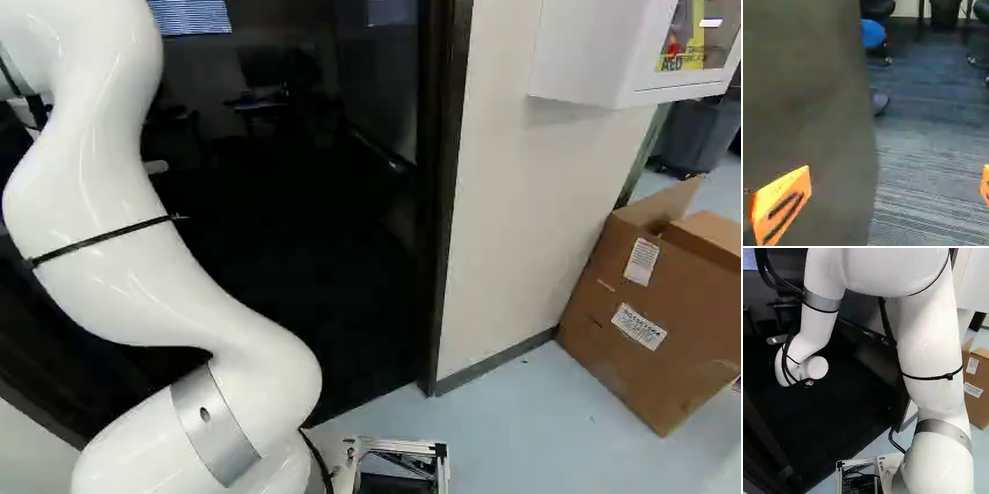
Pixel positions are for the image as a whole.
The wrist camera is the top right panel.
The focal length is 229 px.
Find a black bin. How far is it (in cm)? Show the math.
Position in the image: (946, 9)
Endpoints: (930, 10), (958, 10)
Span in the image = 958 - 930 = 28 px
Real span: about 32.0 cm
Distance from the camera = focal length * real span / span in the image = 229 * 32.0 / 28 = 261.7 cm
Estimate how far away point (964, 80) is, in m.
1.91
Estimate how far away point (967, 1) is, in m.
2.67
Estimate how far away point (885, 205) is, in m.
1.09
